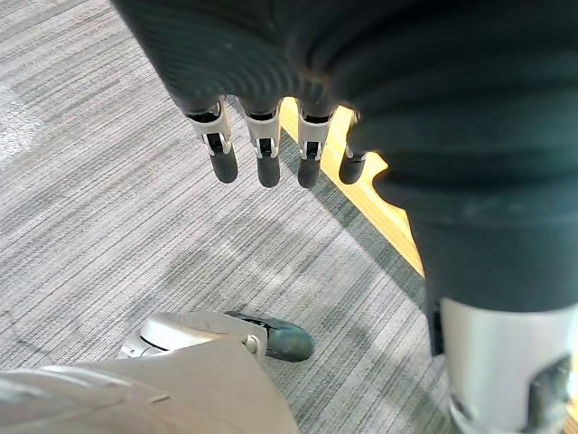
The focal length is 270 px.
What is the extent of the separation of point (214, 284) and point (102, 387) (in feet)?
1.312

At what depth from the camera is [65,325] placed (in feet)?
1.463

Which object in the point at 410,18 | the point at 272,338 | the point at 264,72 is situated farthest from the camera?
the point at 272,338

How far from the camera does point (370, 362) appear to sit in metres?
0.512

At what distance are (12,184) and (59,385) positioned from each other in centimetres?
58.0

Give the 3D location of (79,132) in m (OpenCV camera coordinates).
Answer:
(-0.413, -0.175, 0.519)

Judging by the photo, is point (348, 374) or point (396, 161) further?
point (348, 374)

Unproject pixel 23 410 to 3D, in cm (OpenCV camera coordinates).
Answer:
(-8.2, 5.6, 8.0)

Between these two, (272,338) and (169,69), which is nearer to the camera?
(169,69)

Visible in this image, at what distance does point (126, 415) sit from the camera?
10.0 centimetres

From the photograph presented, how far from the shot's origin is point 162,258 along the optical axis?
0.494 m

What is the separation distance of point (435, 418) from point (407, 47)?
66.0 centimetres

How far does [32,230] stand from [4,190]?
0.295ft

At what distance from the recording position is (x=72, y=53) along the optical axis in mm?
551

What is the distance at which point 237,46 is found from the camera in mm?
63

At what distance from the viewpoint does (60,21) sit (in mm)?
561

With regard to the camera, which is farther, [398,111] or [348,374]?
[348,374]

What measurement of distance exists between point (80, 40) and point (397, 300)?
0.847m

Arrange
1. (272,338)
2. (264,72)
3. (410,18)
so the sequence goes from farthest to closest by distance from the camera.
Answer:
(272,338)
(264,72)
(410,18)

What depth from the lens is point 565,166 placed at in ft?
0.124

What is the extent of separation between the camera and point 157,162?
0.535m

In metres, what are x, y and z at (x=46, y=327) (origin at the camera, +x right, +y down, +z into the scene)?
(-0.405, 0.168, 0.440)

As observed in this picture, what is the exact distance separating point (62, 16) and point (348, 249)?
0.774 metres
